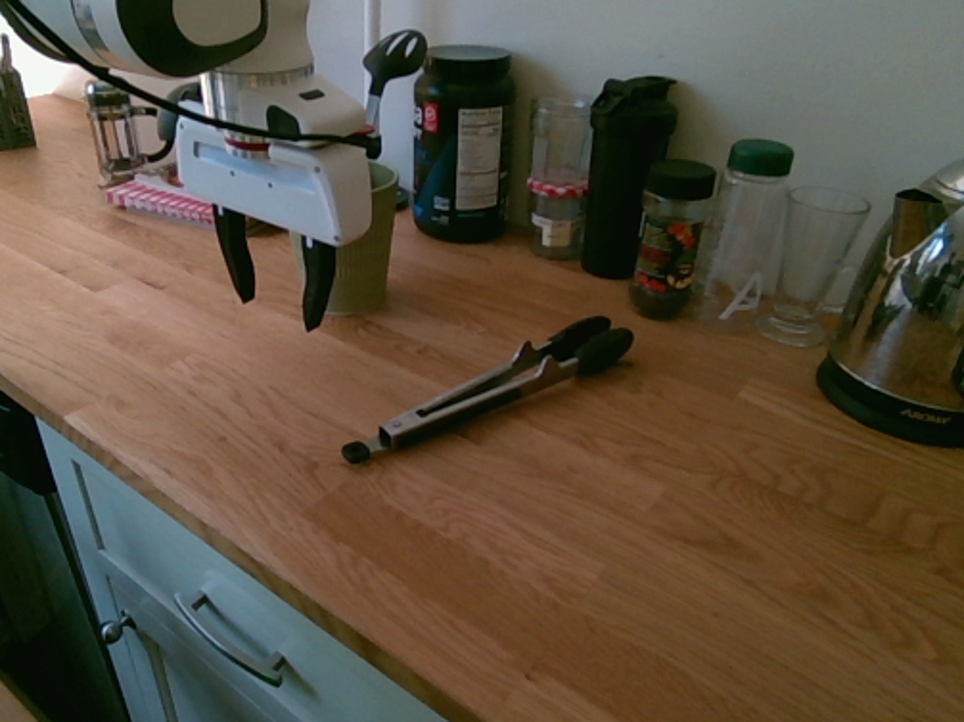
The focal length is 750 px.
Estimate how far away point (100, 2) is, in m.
0.46
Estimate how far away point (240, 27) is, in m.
0.49
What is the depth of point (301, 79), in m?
0.57
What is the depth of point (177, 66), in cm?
47.8
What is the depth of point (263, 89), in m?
0.55
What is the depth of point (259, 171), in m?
0.61
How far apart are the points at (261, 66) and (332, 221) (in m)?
0.12
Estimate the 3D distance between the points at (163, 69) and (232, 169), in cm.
15.1
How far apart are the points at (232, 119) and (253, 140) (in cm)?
2.5
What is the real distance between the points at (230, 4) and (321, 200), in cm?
15.0
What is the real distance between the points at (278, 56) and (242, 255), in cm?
19.9
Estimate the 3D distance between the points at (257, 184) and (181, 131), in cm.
9.5
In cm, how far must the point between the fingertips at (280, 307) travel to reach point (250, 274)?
4.5
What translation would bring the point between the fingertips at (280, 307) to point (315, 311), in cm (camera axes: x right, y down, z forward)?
3.7, 0.6, -3.6
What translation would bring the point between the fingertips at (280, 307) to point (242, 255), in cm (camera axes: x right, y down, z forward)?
-3.4, -4.7, -0.5
